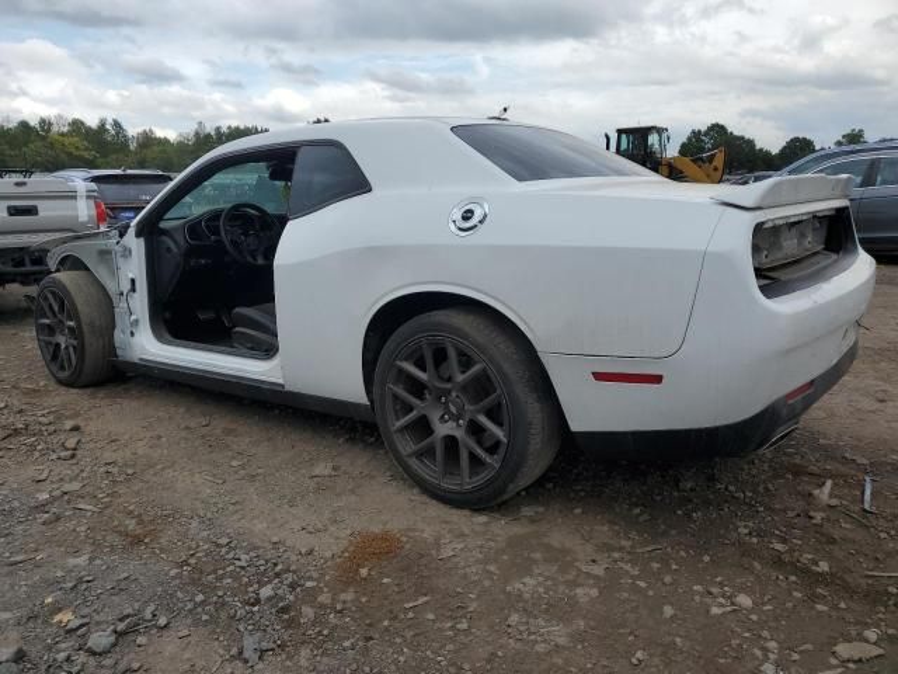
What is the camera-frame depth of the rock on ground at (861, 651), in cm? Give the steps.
Edge pixels: (832, 651), (884, 651)
Actual size across the line of sight ~ 15.0 cm
Size in pixels = 884 - 832 = 52 px
Focal length ~ 770 px
Depth = focal length * actual size / size in pixels = 770 * 15.0 / 52 = 222.1 cm
